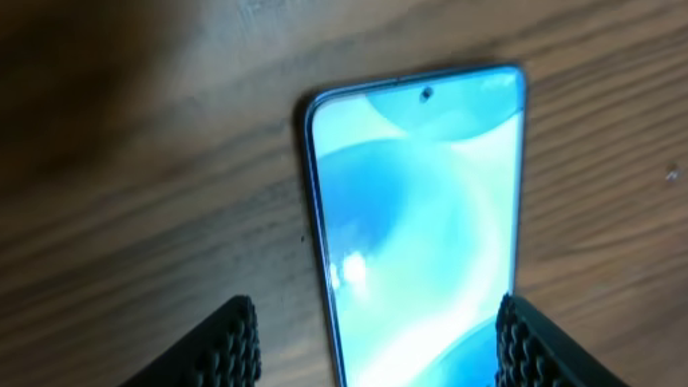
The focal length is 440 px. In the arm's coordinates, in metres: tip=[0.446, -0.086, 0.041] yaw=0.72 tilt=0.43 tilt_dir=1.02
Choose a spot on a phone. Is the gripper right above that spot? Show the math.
Phone: at (414, 138)
Going straight down, the gripper lands at: (304, 229)
Gap right in the image: about 0.034 m
Gap up in the image: about 0.028 m
Image right, in the arm's axes = (cos(yaw), sin(yaw)) = (cos(0.72), sin(0.72)) = (0.752, 0.659)
Image up, in the arm's axes = (-sin(yaw), cos(yaw)) = (-0.659, 0.752)
Move = gap right * image right + gap up * image up = 0.034 * (0.752, 0.659) + 0.028 * (-0.659, 0.752) = (0.007, 0.043) m
New position = tip + move = (0.446, -0.086) + (0.007, 0.043) = (0.453, -0.043) m
Distance to move = sqrt(0.007^2 + 0.043^2) = 0.044 m
Lined up (within 0.02 m)? 0.044 >= 0.02, so no
